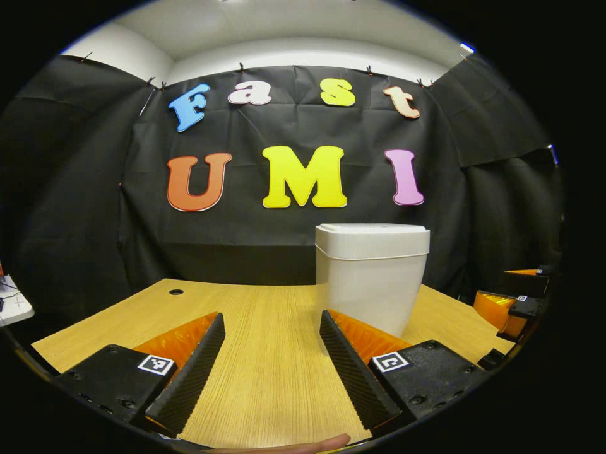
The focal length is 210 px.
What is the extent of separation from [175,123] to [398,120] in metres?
1.066

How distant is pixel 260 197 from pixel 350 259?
536mm

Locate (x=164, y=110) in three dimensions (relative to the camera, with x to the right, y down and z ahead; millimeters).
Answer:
(-637, -662, 645)

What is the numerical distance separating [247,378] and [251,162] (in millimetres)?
761

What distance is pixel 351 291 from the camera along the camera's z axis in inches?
10.67

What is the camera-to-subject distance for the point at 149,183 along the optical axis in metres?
0.622

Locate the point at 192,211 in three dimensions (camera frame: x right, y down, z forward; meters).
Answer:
(-0.409, -0.069, 0.668)

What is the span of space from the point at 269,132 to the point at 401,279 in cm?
76.9

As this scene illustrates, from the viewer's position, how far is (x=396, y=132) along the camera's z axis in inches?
31.39

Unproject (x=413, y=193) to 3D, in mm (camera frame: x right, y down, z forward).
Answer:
(478, -165, 766)

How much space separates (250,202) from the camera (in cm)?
71.4

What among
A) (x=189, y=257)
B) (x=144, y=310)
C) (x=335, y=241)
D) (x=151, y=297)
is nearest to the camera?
(x=335, y=241)

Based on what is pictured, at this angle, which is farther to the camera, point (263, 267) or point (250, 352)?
point (263, 267)

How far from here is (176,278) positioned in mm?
656

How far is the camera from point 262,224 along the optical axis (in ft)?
2.329

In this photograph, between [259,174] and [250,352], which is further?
[259,174]

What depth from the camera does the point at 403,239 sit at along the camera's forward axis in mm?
266

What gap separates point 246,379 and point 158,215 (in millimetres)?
716

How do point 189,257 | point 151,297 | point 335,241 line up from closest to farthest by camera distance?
point 335,241, point 151,297, point 189,257

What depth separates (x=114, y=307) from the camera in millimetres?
309

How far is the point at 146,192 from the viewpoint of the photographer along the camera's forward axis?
617mm

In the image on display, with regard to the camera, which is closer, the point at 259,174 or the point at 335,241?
the point at 335,241

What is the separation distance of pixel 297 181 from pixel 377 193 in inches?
12.67
